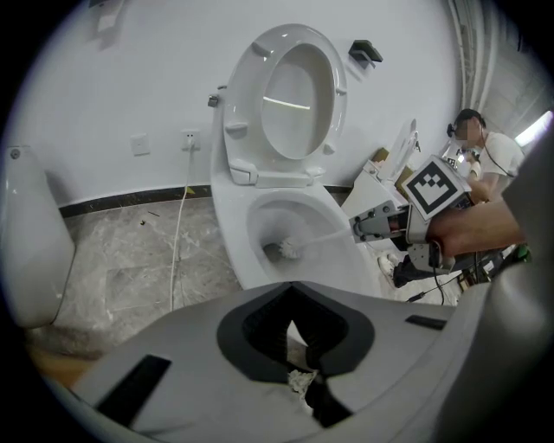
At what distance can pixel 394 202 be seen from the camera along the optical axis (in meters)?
0.741

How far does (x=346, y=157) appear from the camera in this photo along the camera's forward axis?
98.8 cm

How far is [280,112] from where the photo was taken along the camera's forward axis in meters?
0.294

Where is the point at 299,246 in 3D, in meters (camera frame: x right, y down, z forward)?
(0.050, 0.109, 0.488)

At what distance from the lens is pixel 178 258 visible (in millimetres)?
473

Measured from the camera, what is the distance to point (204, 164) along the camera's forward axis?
590 millimetres

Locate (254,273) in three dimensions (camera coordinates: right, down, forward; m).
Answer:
(-0.052, 0.090, 0.194)

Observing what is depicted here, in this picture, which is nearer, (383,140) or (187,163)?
(187,163)

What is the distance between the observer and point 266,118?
28.7cm

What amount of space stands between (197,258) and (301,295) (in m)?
0.604

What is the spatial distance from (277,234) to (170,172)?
0.640m

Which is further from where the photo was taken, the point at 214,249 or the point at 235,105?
the point at 214,249

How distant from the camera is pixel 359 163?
1.113 meters

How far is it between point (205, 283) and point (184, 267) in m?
0.119

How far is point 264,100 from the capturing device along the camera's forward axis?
0.256m

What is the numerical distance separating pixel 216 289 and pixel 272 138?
1.927ft

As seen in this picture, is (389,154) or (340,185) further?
(340,185)
